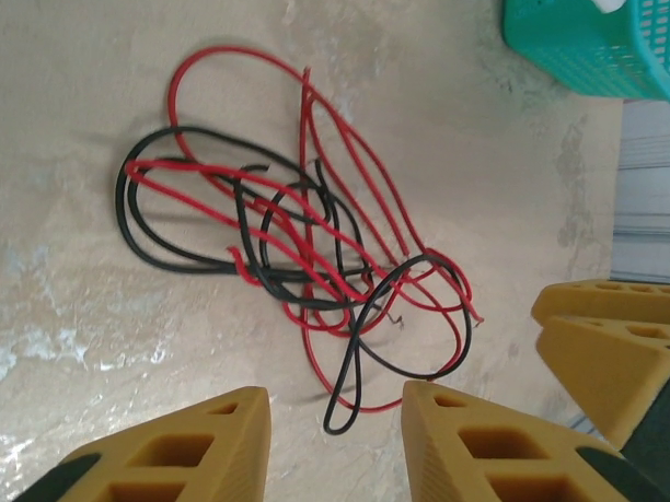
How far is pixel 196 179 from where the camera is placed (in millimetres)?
191

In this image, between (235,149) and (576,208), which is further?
(576,208)

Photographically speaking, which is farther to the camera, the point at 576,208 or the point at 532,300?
the point at 576,208

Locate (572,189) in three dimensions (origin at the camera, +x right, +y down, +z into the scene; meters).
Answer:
(0.285, -0.074, 0.512)

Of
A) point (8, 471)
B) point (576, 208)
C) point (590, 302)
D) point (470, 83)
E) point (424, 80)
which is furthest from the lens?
point (576, 208)

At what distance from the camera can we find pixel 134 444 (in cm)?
6.7

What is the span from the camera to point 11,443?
0.15m

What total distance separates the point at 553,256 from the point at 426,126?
27.4 centimetres

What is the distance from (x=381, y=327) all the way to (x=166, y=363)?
5.72 inches

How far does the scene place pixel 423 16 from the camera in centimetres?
29.4

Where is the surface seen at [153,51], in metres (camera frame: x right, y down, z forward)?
(-0.075, -0.083, 0.174)

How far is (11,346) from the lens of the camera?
5.86 inches

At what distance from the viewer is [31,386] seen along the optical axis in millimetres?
154

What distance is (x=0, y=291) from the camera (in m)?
0.14

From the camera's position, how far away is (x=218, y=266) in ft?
0.66

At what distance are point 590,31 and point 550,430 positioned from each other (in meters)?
0.34

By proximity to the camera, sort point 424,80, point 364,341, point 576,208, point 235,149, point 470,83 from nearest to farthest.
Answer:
point 235,149 → point 364,341 → point 424,80 → point 470,83 → point 576,208

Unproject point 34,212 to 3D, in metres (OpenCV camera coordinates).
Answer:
(-0.108, -0.014, 0.150)

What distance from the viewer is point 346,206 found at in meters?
0.26

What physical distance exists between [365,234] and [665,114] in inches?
25.70

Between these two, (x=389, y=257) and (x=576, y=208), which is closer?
(x=389, y=257)

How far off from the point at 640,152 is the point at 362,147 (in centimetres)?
63.1

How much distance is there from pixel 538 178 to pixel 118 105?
1.332ft
